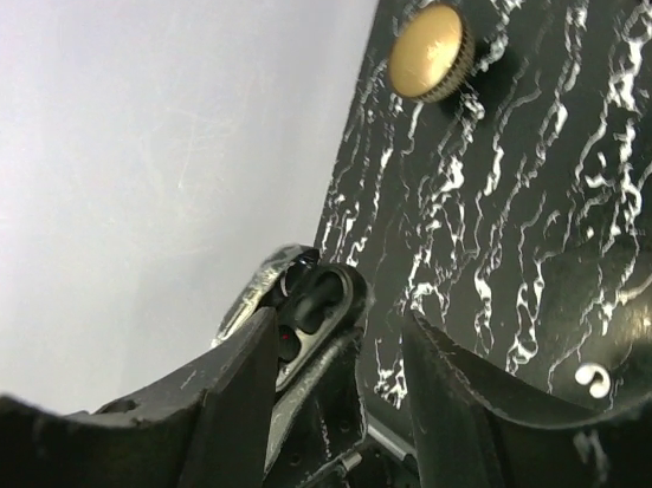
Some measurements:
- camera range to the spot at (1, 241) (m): 0.547
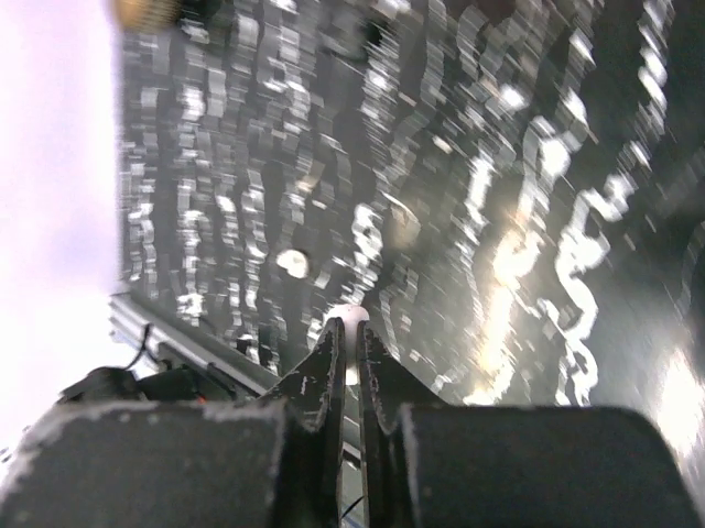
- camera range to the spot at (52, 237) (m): 0.693
